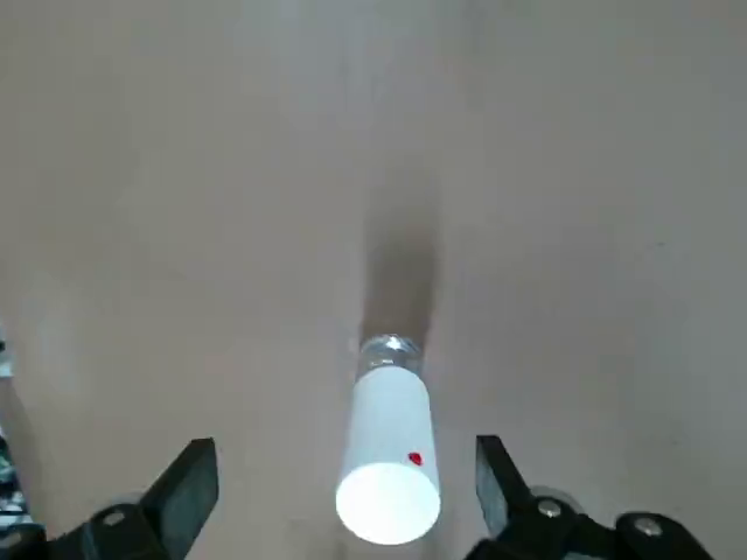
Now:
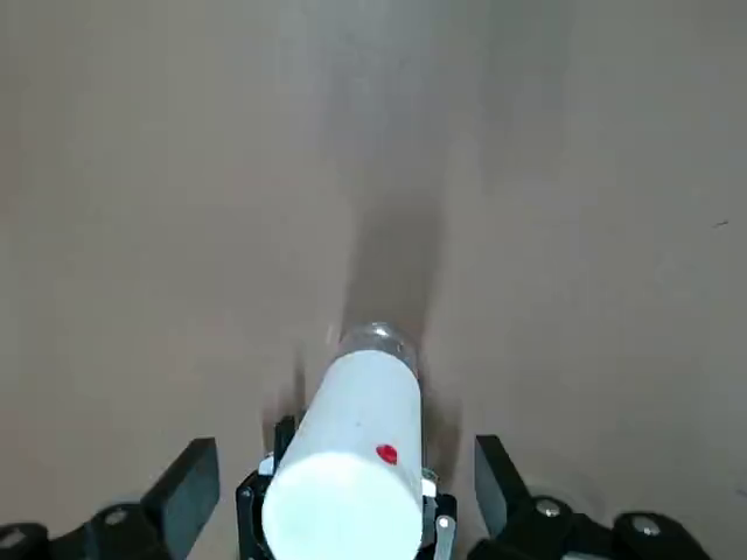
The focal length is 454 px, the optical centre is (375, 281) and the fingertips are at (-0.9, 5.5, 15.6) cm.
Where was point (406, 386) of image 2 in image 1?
[420, 394]
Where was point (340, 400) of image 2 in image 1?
[377, 416]
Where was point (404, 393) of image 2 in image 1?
[420, 403]
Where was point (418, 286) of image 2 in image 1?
[421, 301]
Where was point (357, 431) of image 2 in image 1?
[391, 442]
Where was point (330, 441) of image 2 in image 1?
[373, 453]
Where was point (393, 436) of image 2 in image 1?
[418, 443]
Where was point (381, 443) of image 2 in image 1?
[410, 451]
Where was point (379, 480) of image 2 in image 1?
[413, 480]
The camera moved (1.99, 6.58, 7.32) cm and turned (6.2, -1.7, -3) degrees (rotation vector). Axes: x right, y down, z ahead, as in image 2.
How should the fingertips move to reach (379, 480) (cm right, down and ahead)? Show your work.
In image 1: (413, 480)
Lens distortion: small
Without the rotation = (413, 480) rotated by (-6.2, 1.7, 3) degrees = (417, 545)
Shift in y = 545 - 480 = 65 px
Pixels from centre = 545 - 281 = 264 px
Depth = (focal length * move down - pixels from centre * move ahead) / shift = (454 * 6.58 - 264 * 7.32) / 65 = (2987.32 - 1932.48) / 65 = 1054.84 / 65 = 16.2 cm
Right of the camera = (x - centre x) * depth / focal length = (379 - 375) * 16.2 / 454 = 0.1 cm
Down from the camera = (y - centre y) * depth / focal length = (480 - 281) * 16.2 / 454 = 7.1 cm
Offset = (right, down, depth) - fingertips = (0.1, 7.1, 16.2) - (-0.9, 5.5, 15.6) = (1.0, 1.6, 0.6) cm
Between the fingers? no
